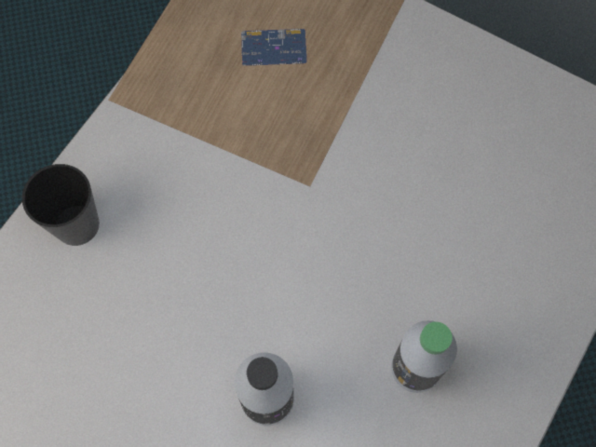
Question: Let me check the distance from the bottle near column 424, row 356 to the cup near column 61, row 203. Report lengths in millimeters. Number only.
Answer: 475

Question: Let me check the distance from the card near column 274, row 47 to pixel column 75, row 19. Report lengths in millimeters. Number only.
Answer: 1047

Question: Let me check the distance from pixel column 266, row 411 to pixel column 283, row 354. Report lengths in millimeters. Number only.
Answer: 136

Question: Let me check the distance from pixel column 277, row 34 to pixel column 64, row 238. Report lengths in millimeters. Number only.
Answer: 393

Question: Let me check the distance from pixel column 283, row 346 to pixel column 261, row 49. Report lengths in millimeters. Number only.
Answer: 402

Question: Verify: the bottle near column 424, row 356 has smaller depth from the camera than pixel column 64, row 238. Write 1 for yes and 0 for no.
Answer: 1

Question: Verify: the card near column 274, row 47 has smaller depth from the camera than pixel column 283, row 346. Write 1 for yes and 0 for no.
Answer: 0

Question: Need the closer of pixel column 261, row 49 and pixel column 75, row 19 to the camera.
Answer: pixel column 261, row 49

